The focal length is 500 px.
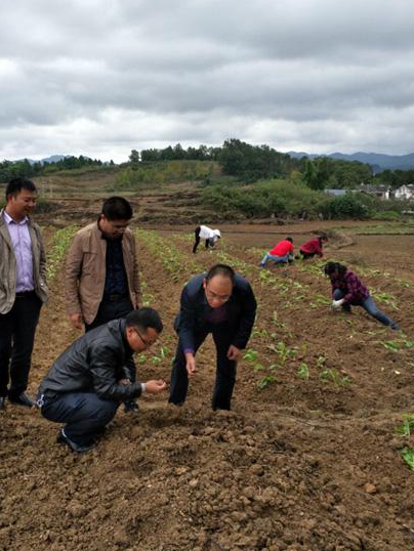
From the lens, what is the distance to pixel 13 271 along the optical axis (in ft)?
13.1

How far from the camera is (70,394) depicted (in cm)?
352

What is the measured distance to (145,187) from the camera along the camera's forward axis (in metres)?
71.7

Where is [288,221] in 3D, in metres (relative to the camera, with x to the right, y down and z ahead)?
(6.27, -4.15, 38.98)

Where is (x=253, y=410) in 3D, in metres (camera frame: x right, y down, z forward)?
(0.45, 1.31, 4.86)

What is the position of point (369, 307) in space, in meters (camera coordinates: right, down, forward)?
(2.49, 0.50, 7.79)

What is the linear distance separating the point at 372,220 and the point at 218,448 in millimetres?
38902

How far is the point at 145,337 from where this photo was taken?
322 centimetres

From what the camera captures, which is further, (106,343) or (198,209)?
(198,209)

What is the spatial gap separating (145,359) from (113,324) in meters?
3.01

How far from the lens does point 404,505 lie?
320cm

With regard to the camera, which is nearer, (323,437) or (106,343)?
(106,343)

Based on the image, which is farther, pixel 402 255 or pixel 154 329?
pixel 402 255

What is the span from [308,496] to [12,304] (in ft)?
8.68

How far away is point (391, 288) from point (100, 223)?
8445 mm

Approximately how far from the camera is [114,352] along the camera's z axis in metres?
3.36

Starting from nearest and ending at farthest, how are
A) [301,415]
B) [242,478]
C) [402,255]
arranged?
[242,478]
[301,415]
[402,255]

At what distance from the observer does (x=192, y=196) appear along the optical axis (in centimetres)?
5050

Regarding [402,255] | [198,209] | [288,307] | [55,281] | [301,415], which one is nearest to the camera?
[301,415]

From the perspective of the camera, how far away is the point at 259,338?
7.21m

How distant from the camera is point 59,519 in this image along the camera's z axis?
2883mm

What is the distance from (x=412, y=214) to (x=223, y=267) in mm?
44423

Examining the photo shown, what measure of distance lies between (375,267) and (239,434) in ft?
44.4
